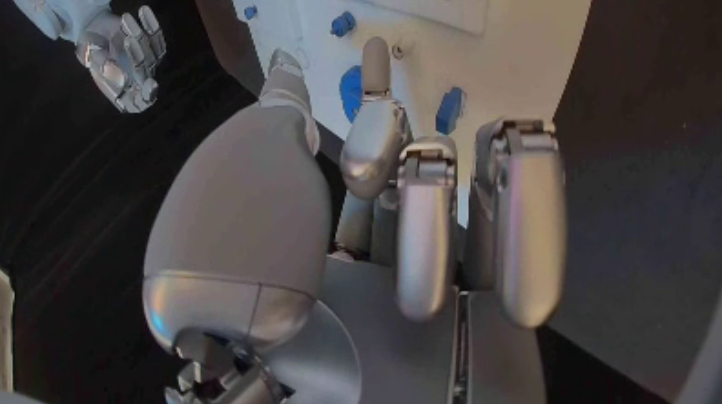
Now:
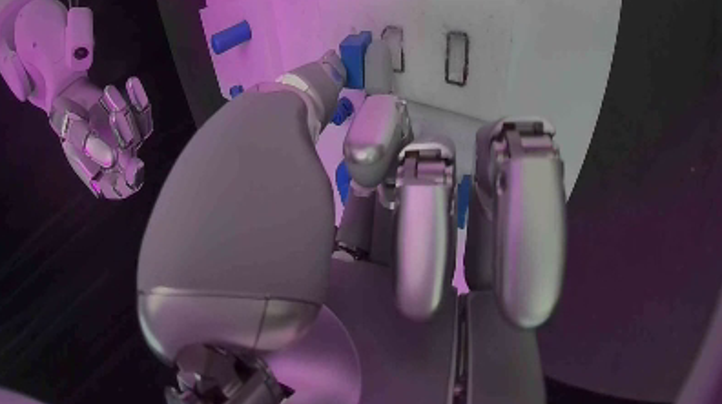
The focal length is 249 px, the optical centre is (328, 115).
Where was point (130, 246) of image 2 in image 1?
[152, 172]
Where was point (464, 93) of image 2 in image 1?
[449, 5]
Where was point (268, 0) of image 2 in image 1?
out of view
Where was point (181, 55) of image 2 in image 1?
out of view
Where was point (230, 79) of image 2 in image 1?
out of view
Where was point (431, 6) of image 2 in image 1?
out of view
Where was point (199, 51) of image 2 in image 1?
out of view
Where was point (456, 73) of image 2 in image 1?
out of view
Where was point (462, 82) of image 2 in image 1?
out of view
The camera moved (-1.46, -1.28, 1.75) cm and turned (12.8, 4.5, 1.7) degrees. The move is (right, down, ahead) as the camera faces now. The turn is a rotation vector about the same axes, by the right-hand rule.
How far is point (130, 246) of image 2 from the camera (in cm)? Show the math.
In image 1: (152, 172)
Lens distortion: too large to triangulate
Depth by eye ≈ 69.9 cm
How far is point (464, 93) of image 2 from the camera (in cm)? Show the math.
In image 1: (449, 5)
Lens distortion: too large to triangulate
Depth by eye ≈ 11.9 cm
